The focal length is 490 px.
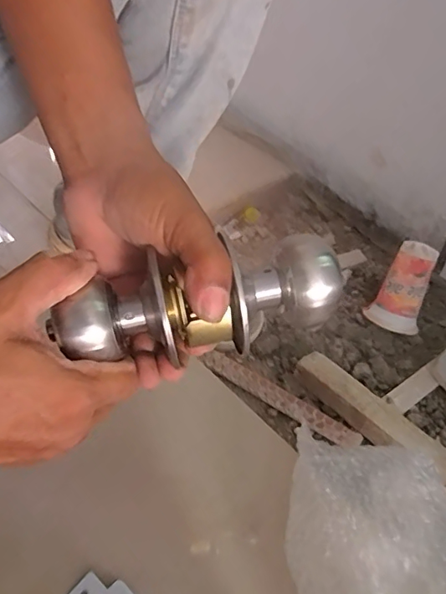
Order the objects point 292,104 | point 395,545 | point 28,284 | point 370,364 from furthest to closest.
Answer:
point 292,104
point 370,364
point 395,545
point 28,284

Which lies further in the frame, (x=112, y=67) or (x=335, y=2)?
(x=335, y=2)

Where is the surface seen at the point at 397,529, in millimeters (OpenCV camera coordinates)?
(123, 163, 321)

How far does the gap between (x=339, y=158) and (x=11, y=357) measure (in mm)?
591

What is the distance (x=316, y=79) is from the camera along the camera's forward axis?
2.298 feet

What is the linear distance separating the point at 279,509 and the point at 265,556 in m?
0.04

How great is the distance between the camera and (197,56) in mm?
408

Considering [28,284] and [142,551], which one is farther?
[142,551]

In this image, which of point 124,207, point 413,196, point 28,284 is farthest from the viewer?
point 413,196

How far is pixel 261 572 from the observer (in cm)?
34.5

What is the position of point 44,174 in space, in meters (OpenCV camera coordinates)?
(-0.256, -0.171, 0.744)

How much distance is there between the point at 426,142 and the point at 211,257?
463 mm

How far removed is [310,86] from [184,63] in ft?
1.16

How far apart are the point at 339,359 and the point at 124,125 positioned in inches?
14.11

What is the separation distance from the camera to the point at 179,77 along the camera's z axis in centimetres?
41.8

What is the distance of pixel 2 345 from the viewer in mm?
231

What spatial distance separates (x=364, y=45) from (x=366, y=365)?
1.298 ft

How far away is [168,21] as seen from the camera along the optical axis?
387 mm

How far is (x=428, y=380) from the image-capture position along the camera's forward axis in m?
0.52

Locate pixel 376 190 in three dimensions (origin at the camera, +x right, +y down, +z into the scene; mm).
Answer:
(210, -141, 689)

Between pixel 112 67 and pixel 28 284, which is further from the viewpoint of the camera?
pixel 112 67

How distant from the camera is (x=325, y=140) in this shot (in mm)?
726

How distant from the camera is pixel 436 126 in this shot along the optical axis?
1.961 feet
